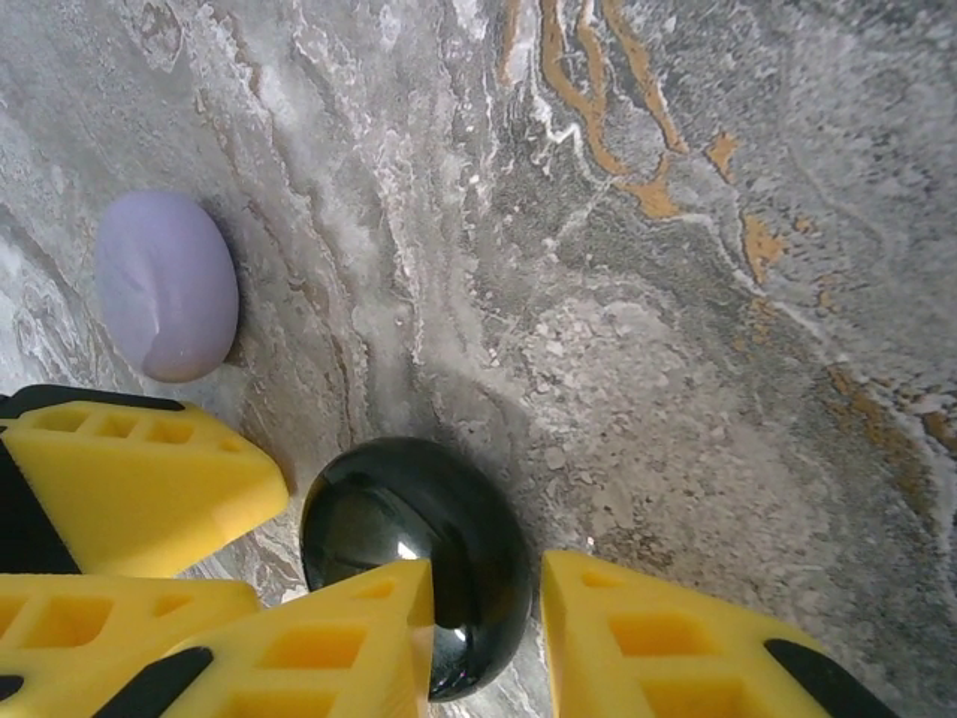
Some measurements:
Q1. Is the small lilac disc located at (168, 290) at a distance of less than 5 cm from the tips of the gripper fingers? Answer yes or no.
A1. No

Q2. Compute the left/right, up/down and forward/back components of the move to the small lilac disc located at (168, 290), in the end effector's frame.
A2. 7.3 cm to the left, 2.9 cm up, 6.0 cm forward

